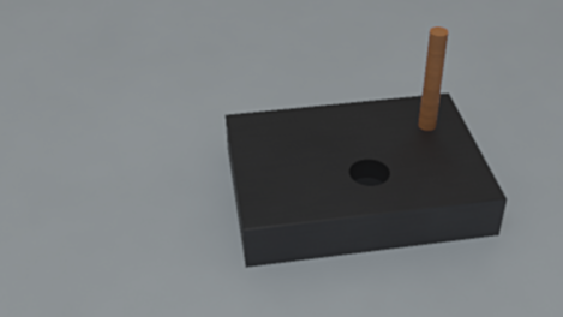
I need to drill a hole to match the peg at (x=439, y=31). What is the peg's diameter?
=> 0.7 cm
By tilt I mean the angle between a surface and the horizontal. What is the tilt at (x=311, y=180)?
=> 0 deg
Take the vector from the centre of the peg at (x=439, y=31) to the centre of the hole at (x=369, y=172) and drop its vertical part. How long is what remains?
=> 3.9 cm
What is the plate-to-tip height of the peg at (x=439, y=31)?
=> 4.4 cm
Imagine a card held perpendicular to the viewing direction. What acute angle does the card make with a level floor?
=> 50 deg
